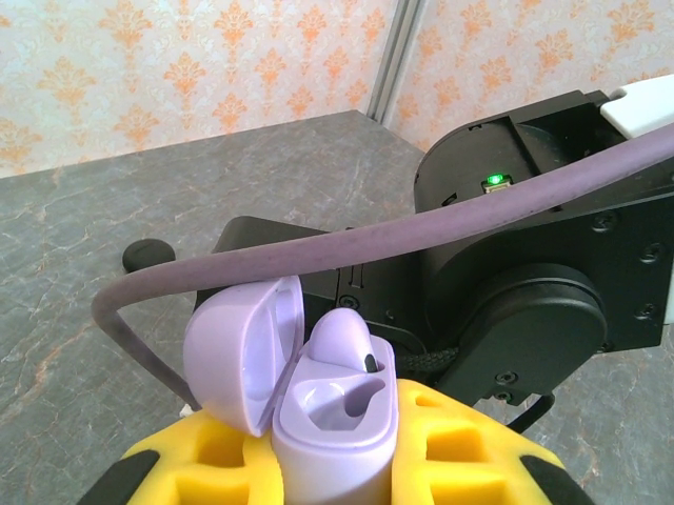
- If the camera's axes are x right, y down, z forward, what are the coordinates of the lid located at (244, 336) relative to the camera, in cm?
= (-1.3, 1.2, 6.2)
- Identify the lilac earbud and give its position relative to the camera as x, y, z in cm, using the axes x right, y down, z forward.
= (0.2, 1.7, 8.2)
